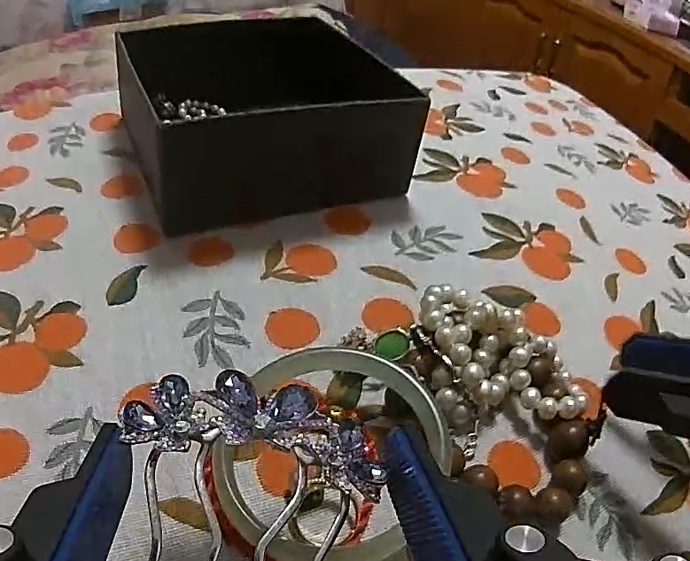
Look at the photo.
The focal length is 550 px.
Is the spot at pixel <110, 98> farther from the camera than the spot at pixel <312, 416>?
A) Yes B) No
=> A
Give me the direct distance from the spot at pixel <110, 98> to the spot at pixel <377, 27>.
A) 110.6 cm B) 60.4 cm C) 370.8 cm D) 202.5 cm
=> D
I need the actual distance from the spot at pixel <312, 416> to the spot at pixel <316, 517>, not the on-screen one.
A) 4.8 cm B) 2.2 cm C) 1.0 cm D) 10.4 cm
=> A
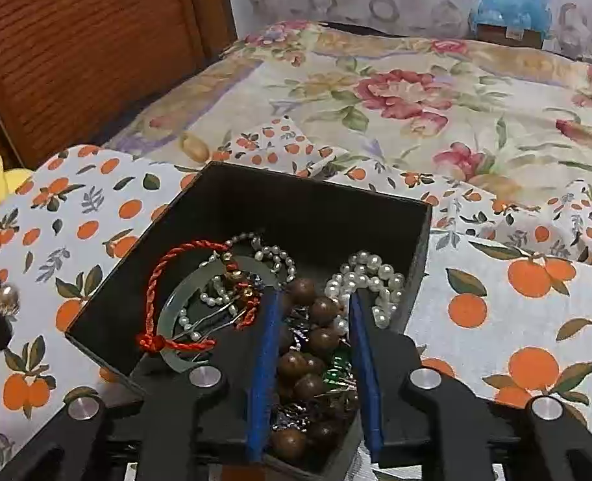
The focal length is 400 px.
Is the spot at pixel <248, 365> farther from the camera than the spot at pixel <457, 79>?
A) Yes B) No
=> B
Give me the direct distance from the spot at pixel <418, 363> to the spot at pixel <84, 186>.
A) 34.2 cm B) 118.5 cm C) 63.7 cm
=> A
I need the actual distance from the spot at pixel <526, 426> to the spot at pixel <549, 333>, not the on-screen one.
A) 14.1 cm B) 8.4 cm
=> A
